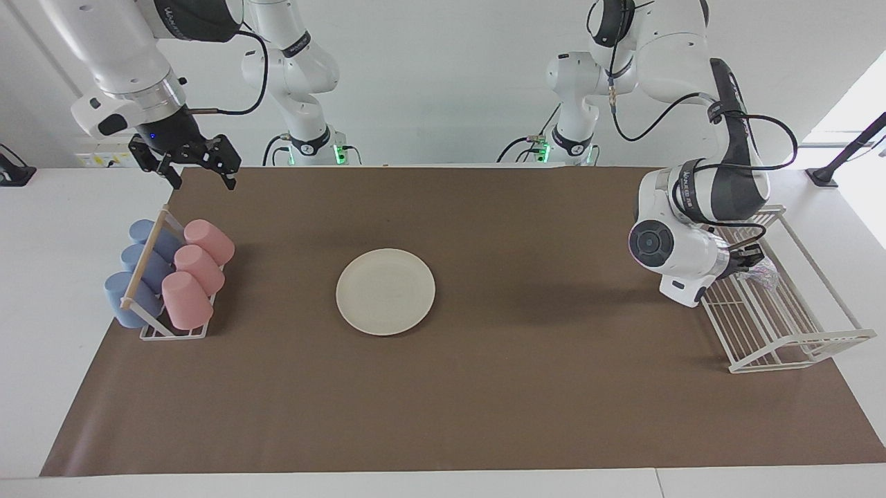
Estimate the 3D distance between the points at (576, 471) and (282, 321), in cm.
67.8
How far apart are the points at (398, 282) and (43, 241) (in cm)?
90.2
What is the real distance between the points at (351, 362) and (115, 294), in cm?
46.2
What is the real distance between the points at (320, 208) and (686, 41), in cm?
88.9
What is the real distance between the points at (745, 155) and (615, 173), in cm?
66.3
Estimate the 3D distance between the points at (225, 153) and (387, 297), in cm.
46.8
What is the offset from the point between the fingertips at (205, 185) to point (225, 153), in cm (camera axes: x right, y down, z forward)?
7.2, -3.8, -7.1
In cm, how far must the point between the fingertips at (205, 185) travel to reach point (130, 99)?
20.9
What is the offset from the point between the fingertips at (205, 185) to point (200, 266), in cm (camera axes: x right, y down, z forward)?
-9.0, 14.5, 14.4
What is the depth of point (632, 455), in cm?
80.0
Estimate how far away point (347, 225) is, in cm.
111.6
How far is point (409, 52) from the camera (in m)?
1.612
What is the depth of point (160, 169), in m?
0.674
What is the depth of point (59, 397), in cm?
84.5
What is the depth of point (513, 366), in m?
0.904
